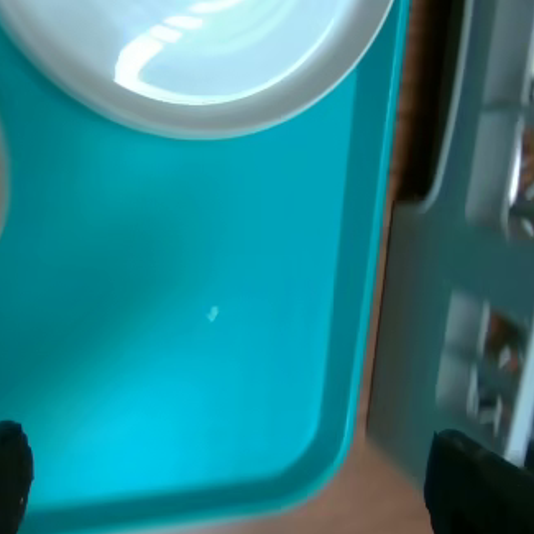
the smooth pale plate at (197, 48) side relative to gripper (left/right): Left.
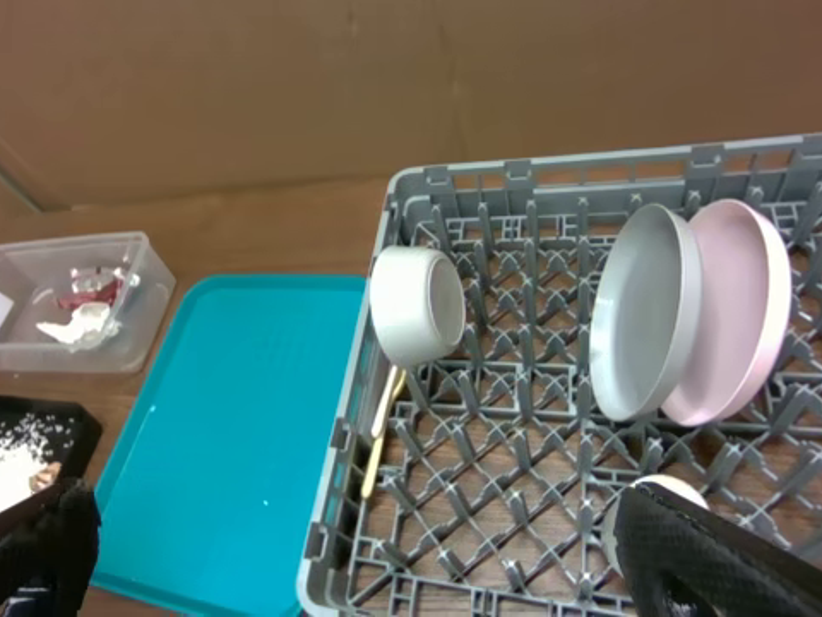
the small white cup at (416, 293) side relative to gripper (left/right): Right.
